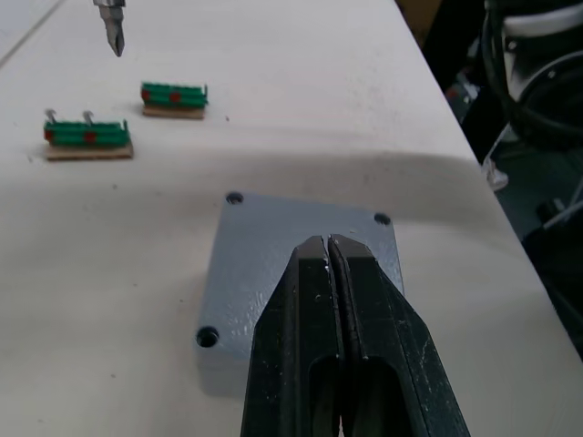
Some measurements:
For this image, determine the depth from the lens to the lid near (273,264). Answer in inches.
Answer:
Approx. 5.3 inches.
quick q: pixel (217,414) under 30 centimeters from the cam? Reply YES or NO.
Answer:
YES.
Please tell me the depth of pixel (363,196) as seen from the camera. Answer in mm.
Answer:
Approx. 241 millimeters.
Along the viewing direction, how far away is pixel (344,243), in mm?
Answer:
Approx. 85 millimeters.
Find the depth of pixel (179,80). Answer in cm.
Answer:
Approx. 29.7 centimeters.
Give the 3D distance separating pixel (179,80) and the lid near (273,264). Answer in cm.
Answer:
Approx. 22.6 centimeters.
